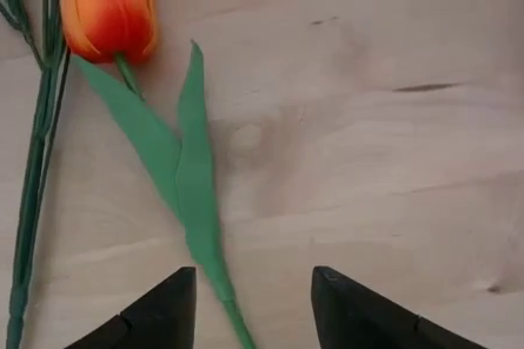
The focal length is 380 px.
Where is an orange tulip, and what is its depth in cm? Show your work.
Location: (107, 25)
Opposite edges: (64, 31), (157, 31)
Size in pixels = 157 - 64 = 93 px
Actual size: about 3.5 cm
Distance from the camera = focal length * actual size / size in pixels = 380 * 3.5 / 93 = 14.3 cm
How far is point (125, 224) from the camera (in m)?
0.17
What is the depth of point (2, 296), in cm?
16.8
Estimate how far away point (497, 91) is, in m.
0.16
